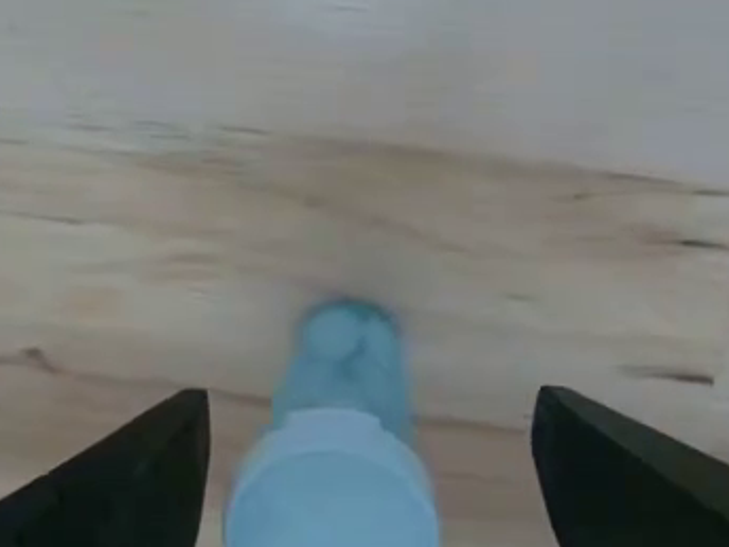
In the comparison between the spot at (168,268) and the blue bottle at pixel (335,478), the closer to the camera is the blue bottle at pixel (335,478).
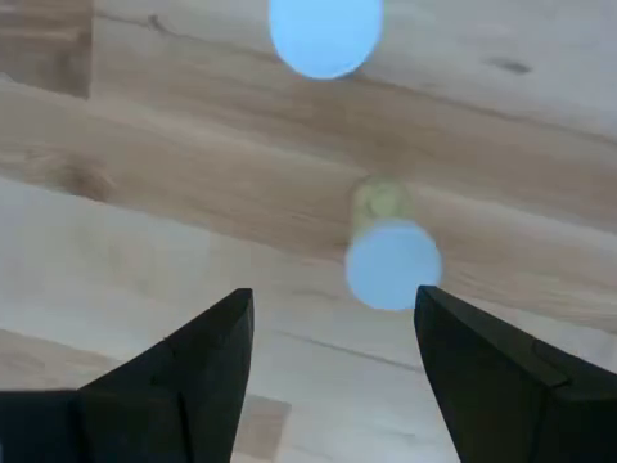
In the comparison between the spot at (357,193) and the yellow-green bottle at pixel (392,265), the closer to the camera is the yellow-green bottle at pixel (392,265).
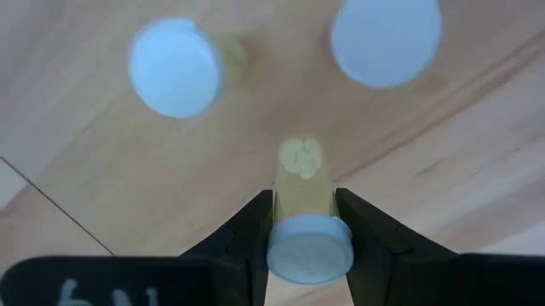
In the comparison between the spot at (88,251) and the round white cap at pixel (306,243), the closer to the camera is the round white cap at pixel (306,243).
